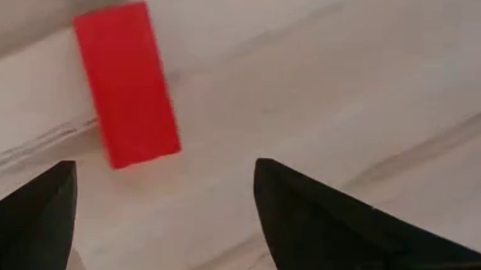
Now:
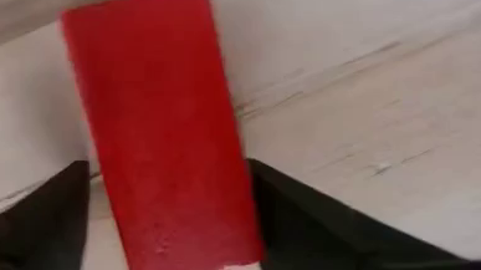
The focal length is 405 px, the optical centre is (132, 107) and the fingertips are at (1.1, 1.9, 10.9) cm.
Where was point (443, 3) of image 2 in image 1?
[290, 8]
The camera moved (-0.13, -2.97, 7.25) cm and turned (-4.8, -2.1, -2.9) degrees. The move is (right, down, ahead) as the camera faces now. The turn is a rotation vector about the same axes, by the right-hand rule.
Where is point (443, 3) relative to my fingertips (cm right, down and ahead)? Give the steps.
Match in image 1: (290, 8)
Lens distortion: small
Without the rotation = (290, 8) rotated by (4.8, 2.1, 2.9) degrees = (317, -22)
Shift in x = 317 − 443 = -126 px
Pixels from centre = 317 − 132 = 185 px
Depth = (focal length × move right − pixels from centre × move ahead) ÷ shift = (405 × (-0.13) − 185 × 7.25) ÷ (-126) = (-52.65 − 1341.25) ÷ (-126) = -1393.9 ÷ (-126) = 11.1 cm
Right of the camera = (x − centre x) × depth ÷ focal length = (443 − 132) × 11.1 ÷ 405 = 8.5 cm
Down from the camera = (y − centre y) × depth ÷ focal length = (3 − 107) × 11.1 ÷ 405 = -2.9 cm
Offset = (right, down, depth) − fingertips = (8.5, -2.9, 11.1) − (1.1, 1.9, 10.9) = (7.4, -4.8, 0.2) cm
Is that point where the fingertips would close? no
